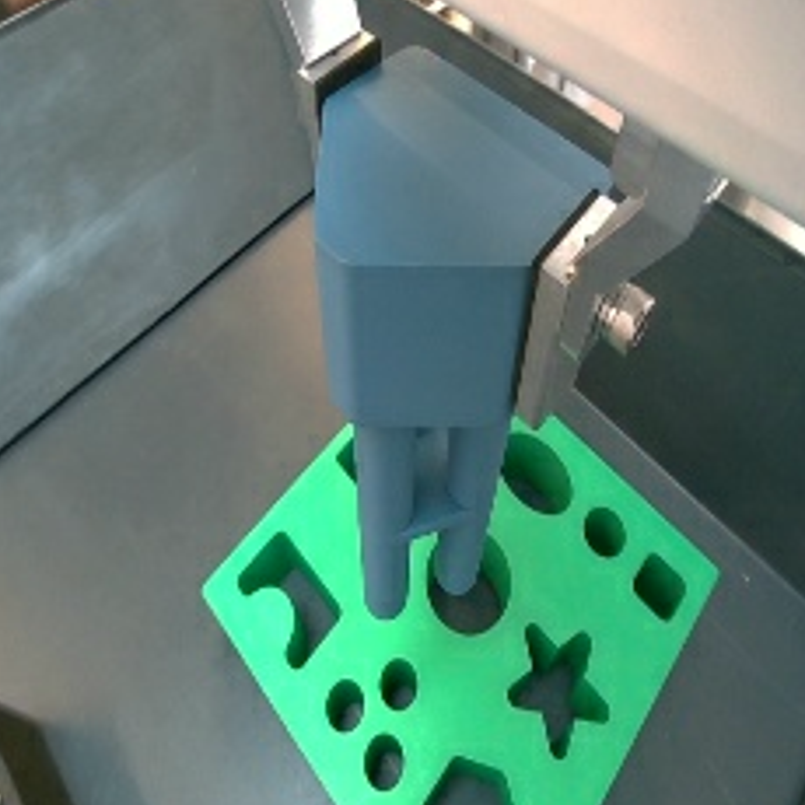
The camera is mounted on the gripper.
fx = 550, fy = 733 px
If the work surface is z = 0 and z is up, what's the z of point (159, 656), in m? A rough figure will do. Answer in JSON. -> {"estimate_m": 0.00}
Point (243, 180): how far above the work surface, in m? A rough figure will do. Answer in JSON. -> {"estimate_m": 0.02}
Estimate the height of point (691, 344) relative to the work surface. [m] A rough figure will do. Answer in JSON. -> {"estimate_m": 0.08}
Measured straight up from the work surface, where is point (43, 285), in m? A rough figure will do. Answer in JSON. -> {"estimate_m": 0.02}
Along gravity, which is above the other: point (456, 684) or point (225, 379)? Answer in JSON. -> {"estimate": "point (456, 684)"}
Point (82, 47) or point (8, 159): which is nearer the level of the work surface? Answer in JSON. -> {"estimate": "point (8, 159)"}
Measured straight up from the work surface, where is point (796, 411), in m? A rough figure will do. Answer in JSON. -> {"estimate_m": 0.09}
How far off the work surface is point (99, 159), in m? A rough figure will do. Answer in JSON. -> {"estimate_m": 0.06}
